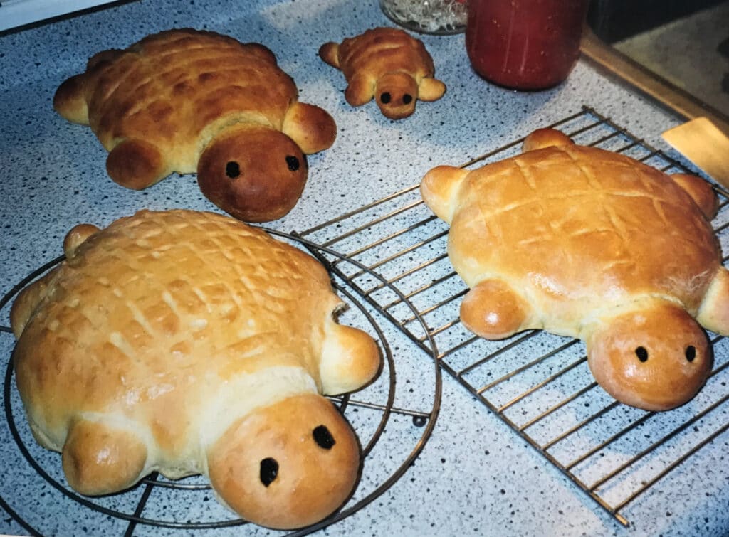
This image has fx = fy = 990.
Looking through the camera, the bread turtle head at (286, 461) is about 64.4 centimetres away.
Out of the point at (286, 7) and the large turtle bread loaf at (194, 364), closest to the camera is the large turtle bread loaf at (194, 364).
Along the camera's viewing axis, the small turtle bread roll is 101.6 centimetres out.
